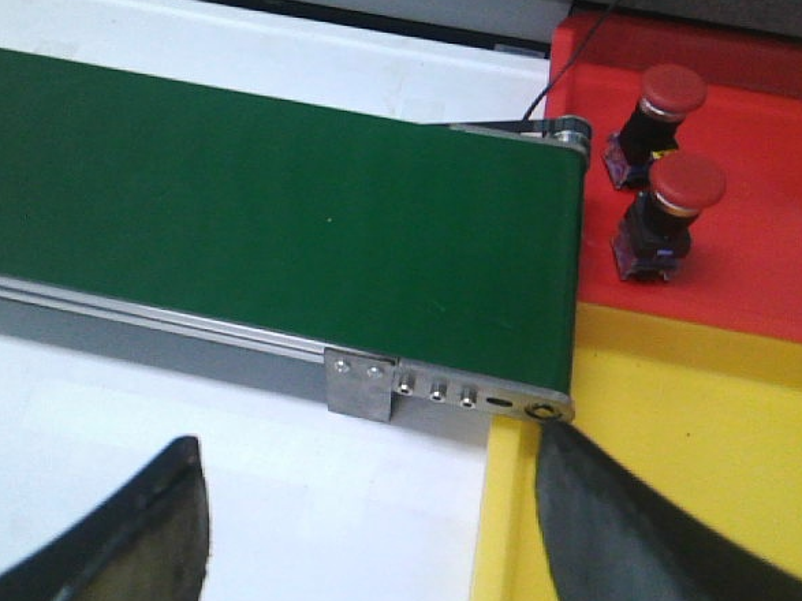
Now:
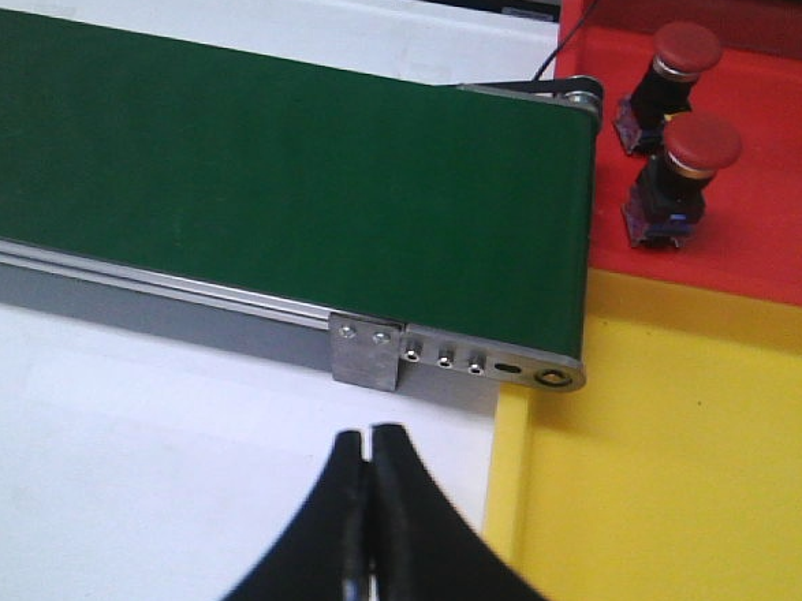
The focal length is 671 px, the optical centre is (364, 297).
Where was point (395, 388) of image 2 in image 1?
[388, 419]
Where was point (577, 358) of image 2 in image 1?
[566, 393]
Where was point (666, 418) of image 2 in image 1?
[655, 451]
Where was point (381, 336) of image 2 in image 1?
[375, 370]
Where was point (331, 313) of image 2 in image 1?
[325, 348]
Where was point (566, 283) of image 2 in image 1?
[555, 318]
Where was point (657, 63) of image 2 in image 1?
[644, 104]
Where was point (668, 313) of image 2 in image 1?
[657, 346]
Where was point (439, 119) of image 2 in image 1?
[431, 157]
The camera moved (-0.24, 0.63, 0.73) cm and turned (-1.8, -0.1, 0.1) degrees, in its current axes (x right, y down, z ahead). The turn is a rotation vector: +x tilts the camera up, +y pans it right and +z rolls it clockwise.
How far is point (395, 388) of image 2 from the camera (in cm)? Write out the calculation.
Match in image 1: (388, 419)
Lens distortion: small
Corrected for the turn = (388, 419) rotated by (1.8, 0.1, -0.1) degrees = (389, 397)
Parallax in y = 397 - 388 = 9 px, too small to triangulate
Estimated depth ≈ 34.8 cm
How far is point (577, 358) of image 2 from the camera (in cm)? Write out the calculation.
Match in image 1: (566, 393)
Lens distortion: small
Corrected for the turn = (566, 393) rotated by (1.8, 0.1, -0.1) degrees = (567, 371)
Parallax in y = 371 - 358 = 13 px
Pixels from centre = 371 - 297 = 74 px
Depth = (focal length × move down - pixels from centre × move ahead) / parallax = (671 × 0.63 - 74 × 0.73) / 13 = (422.73 - 54.02) / 13 = 368.71 / 13 = 28.4 cm
